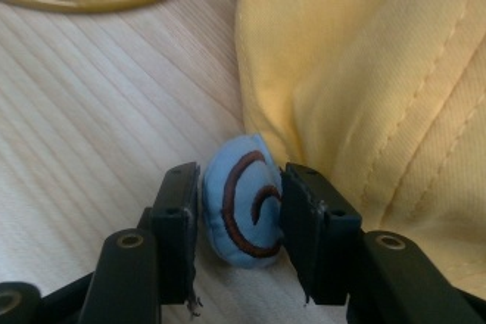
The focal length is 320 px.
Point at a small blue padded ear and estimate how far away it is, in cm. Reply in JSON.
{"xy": [243, 198], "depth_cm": 9.1}
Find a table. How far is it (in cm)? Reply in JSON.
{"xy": [44, 133], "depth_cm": 11.2}
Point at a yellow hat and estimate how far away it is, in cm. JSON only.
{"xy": [383, 111], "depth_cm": 9.0}
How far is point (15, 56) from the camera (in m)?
0.12
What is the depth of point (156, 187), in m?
0.12
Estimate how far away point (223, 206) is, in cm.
9.2
